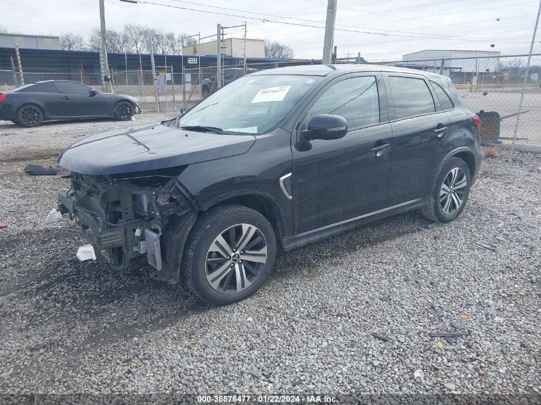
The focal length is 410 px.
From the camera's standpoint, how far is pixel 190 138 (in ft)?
11.3

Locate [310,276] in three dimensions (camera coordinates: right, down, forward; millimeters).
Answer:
(368, 683, 3787)

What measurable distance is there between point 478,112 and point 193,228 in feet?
31.3

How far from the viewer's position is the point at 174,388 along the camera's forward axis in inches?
95.9

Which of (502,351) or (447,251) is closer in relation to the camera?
(502,351)

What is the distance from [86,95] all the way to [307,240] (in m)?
13.0

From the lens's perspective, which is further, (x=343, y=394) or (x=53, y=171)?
(x=53, y=171)

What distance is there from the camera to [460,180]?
196 inches

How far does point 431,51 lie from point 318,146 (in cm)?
5233

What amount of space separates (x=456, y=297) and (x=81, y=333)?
9.69ft

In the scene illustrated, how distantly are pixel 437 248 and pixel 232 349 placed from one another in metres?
2.63

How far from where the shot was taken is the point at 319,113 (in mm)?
3631

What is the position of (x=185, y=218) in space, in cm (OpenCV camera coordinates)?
(-62, 12, 298)

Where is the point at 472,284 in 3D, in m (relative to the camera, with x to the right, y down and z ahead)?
(1.79, 0.73, 3.62)

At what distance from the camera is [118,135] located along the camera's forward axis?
3.87 m

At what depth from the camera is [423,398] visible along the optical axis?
2.36 m

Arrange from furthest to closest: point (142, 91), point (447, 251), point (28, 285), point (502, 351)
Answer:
point (142, 91)
point (447, 251)
point (28, 285)
point (502, 351)

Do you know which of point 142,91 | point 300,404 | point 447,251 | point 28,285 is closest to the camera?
point 300,404

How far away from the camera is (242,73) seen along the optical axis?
21.7 meters

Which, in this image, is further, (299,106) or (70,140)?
(70,140)

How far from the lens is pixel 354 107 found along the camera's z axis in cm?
393

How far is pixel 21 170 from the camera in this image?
7.65m

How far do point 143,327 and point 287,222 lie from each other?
142cm
